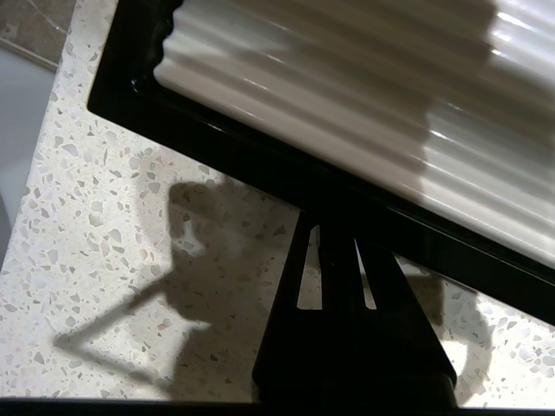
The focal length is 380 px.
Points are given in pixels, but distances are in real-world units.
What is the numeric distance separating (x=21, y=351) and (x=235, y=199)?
114 mm

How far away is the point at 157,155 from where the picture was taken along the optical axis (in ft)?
0.469

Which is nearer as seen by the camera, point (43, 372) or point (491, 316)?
point (491, 316)

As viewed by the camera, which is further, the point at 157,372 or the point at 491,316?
the point at 157,372

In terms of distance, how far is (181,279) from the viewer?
0.151 metres

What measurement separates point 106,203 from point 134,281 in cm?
3.3

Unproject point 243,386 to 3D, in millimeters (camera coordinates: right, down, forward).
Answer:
(-14, 75, 156)

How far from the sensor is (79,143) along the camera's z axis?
0.146 meters

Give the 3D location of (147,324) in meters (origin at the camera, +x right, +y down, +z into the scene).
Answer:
(-0.053, 0.047, 0.155)

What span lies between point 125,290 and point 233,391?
61 millimetres

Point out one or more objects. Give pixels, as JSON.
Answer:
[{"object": "ribbed white panel", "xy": [395, 97]}]

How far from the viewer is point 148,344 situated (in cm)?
15.7

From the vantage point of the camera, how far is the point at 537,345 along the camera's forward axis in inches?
5.38

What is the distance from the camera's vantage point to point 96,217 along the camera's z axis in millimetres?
150

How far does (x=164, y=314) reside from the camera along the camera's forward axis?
0.154 metres

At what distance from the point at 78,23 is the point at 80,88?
0.022 metres

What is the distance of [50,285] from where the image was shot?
15.8 centimetres
